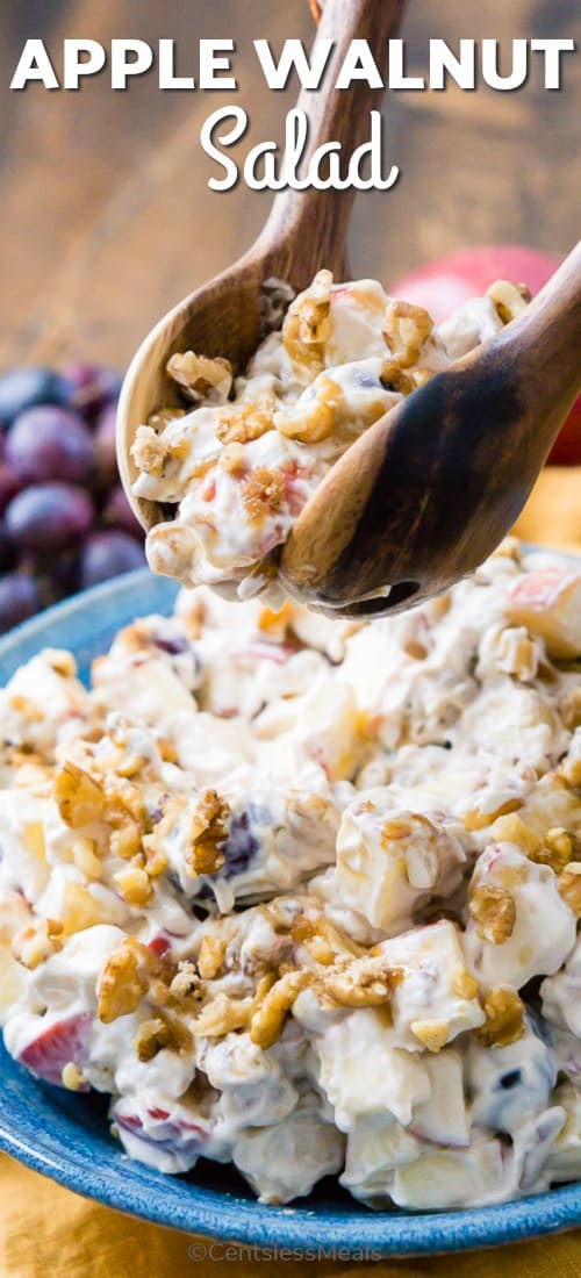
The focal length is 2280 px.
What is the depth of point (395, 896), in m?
0.458
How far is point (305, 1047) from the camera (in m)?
0.456
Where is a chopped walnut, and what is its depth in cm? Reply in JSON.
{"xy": [309, 324], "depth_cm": 45.9}
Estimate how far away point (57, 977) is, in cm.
46.7
